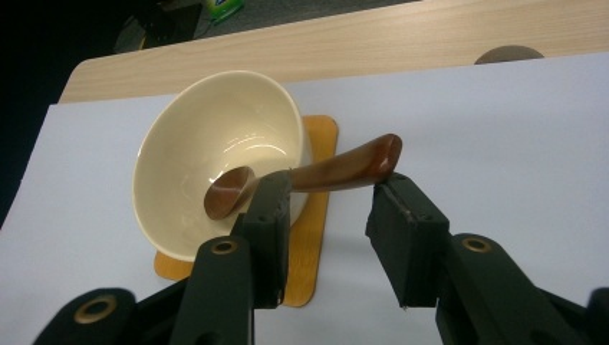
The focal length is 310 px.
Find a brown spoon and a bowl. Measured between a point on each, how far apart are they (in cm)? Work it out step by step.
Brown spoon: pixel (362, 167), depth ≈ 9.2 cm
Bowl: pixel (229, 125), depth ≈ 23.1 cm
Offset in the image plane ≈ 8.0 cm
Depth offset = 23.1 − 9.2 = 13.9 cm
Straight-line distance = √(offset in the image plane² + depth offset²) = √(8.0² + 13.9²) = 16.0 cm
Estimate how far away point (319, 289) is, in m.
0.204
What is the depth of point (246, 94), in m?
0.209
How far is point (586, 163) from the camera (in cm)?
17.5
